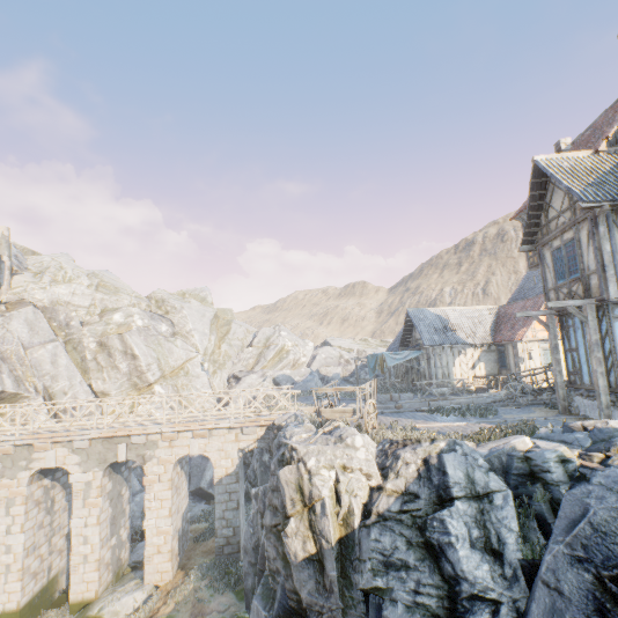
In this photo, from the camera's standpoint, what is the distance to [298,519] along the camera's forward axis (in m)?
9.40

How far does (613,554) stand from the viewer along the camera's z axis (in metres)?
5.52

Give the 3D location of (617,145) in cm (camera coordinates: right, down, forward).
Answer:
(1195, -630, 1415)

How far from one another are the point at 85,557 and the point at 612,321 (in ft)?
73.7

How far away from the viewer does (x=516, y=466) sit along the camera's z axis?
8110mm

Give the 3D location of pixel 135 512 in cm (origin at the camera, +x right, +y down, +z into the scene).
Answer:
(-1182, 1399, 2545)

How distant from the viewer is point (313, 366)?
39395 millimetres

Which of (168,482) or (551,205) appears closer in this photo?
(551,205)

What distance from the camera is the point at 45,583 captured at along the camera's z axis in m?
17.2

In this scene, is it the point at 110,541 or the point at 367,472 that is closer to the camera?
the point at 367,472

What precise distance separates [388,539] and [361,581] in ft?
3.10

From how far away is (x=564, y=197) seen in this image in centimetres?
1368

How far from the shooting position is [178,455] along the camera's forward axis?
17061mm

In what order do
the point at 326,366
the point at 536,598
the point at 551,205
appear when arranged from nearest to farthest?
the point at 536,598 < the point at 551,205 < the point at 326,366

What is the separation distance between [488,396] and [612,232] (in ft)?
41.8

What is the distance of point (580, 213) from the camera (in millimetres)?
12806

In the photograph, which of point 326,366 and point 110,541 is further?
point 326,366

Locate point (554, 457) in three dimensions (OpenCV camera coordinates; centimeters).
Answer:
(526, 319, 772)

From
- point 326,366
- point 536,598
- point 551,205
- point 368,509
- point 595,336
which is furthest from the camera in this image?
point 326,366

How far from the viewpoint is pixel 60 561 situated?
18.5m

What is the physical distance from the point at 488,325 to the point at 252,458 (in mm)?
20513

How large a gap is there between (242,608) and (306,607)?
668cm

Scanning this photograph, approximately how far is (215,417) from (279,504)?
7.67 m
